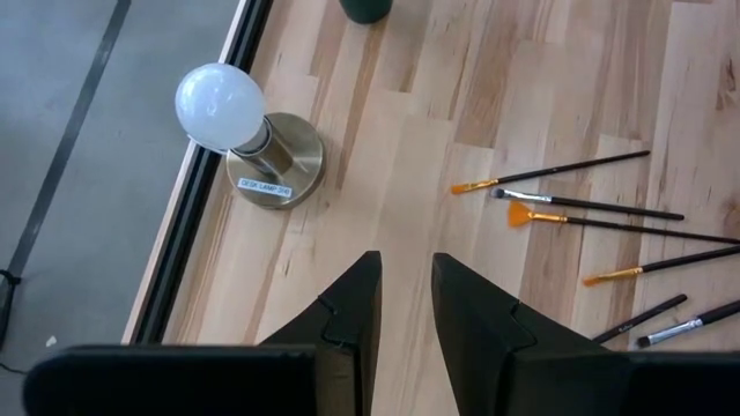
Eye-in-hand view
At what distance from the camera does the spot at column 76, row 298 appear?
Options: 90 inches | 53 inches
53 inches
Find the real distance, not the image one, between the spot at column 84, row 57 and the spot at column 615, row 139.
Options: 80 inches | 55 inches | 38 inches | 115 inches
80 inches
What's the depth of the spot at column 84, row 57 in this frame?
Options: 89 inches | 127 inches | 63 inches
63 inches
